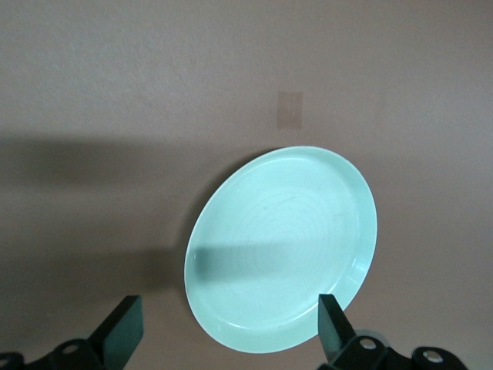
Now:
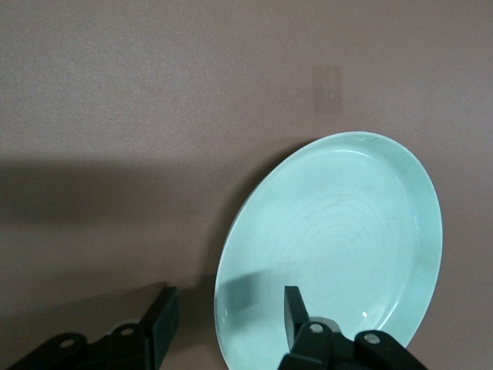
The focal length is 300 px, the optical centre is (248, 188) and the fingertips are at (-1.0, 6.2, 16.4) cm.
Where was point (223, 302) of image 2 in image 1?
[192, 264]
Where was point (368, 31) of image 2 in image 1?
[329, 65]
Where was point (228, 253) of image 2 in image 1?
[198, 229]
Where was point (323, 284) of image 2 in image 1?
[275, 261]
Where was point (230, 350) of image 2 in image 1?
[195, 299]
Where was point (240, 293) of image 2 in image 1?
[206, 260]
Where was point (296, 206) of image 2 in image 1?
[256, 198]
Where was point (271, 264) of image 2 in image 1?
[233, 241]
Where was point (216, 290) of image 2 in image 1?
[187, 255]
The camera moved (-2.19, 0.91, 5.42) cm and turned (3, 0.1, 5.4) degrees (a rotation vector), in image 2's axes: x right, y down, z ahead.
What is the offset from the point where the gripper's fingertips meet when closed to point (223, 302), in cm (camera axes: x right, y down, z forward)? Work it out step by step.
Same point in image 1: (192, 264)
Lens distortion: small
Without the rotation = (192, 264) rotated by (-3, -0.1, -5.4) degrees = (199, 286)
Shift in x = 199 - 223 = -24 px
Pixels from centre = 199 - 248 = -49 px
Depth = (focal length · move right - pixels from centre · move ahead) / shift = (300 · (-2.19) - (-49) · 5.42) / (-24) = (-657 - (-265.58)) / (-24) = -391.42 / (-24) = 16.3 cm
Right of the camera = (x - centre x) · depth / focal length = (223 - 248) · 16.3 / 300 = -1.4 cm
Down from the camera = (y - centre y) · depth / focal length = (302 - 188) · 16.3 / 300 = 6.2 cm
From the fingertips = (right, down, depth) - fingertips = (-1.4, 6.2, 16.3) - (-1.0, 6.2, 16.4) = (-0.4, 0.0, -0.1) cm
Would the fingertips close on that exact spot? yes
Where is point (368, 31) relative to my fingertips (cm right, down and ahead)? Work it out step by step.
Same point in image 1: (329, 65)
Lens distortion: small
Without the rotation = (329, 65) rotated by (-3, -0.1, -5.4) degrees = (316, 76)
Shift in x = 316 - 368 = -52 px
Pixels from centre = 316 - 248 = 68 px
Depth = (focal length · move right - pixels from centre · move ahead) / shift = (300 · (-2.19) - 68 · 5.42) / (-52) = (-657 - 368.56) / (-52) = -1025.56 / (-52) = 19.7 cm
Right of the camera ≈ 8.0 cm
Down from the camera ≈ -10.4 cm
From the fingertips = (right, down, depth) - fingertips = (8.0, -10.4, 19.7) - (-1.0, 6.2, 16.4) = (9.0, -16.6, 3.3) cm
Would the fingertips close on that exact spot? no
